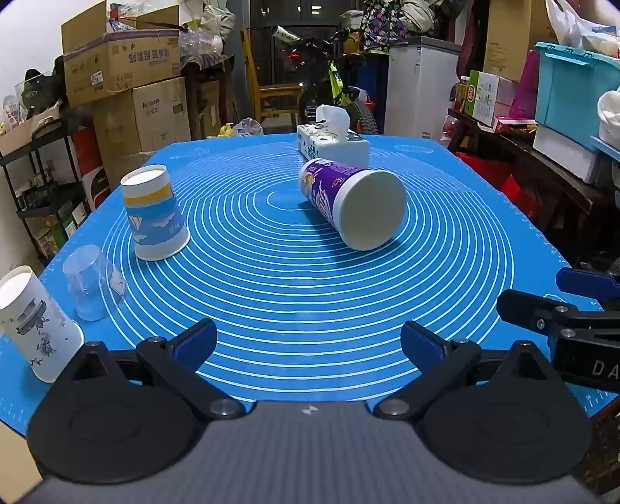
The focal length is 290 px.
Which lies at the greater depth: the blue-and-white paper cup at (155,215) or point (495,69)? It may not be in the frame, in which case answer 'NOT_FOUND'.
Point (495,69).

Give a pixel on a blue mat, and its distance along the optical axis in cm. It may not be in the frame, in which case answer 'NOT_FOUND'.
(295,295), 24.0 cm

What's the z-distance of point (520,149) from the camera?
68.8 cm.

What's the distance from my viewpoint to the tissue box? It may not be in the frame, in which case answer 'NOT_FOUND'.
42.2 cm.

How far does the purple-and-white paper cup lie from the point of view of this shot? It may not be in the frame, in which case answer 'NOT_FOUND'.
25.0 cm.

